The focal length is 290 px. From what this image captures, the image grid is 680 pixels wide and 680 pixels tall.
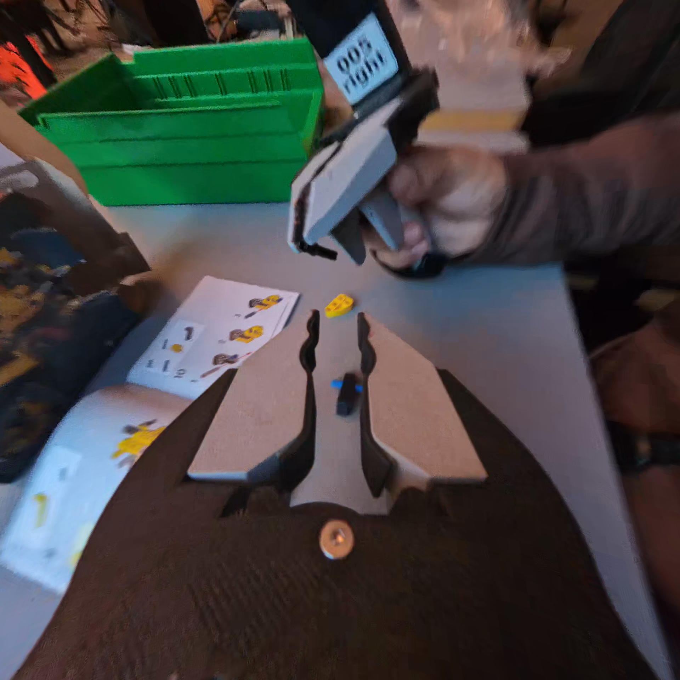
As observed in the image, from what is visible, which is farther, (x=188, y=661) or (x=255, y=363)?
(x=255, y=363)

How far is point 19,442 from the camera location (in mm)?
189

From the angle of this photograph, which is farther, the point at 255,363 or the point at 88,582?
the point at 255,363

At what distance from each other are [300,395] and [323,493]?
0.408ft

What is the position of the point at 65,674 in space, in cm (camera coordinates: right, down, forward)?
(-3.6, 4.4, 3.7)

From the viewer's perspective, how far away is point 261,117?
0.270 meters

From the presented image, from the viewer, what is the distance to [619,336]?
16.41 inches

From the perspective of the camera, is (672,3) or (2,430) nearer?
(2,430)

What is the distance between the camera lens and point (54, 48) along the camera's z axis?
2.998 m

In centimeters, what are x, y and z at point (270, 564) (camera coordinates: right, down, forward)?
(-1.1, 3.7, 4.7)

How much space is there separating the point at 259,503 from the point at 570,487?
0.204m

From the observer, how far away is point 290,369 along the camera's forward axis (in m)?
0.094

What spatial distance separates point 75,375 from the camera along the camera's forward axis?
216 millimetres

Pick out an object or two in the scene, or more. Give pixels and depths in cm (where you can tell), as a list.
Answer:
- grey table (460, 349): 22.9 cm
- green bin (191, 121): 27.7 cm
- open instruction booklet (220, 331): 24.9 cm
- thin black pin (320, 251)
- blue pin (337, 385): 21.2 cm

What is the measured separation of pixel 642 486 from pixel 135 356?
0.376 meters

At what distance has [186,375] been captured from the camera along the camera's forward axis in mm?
223

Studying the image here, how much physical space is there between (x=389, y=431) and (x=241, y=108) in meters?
0.322

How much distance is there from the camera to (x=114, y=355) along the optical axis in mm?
244
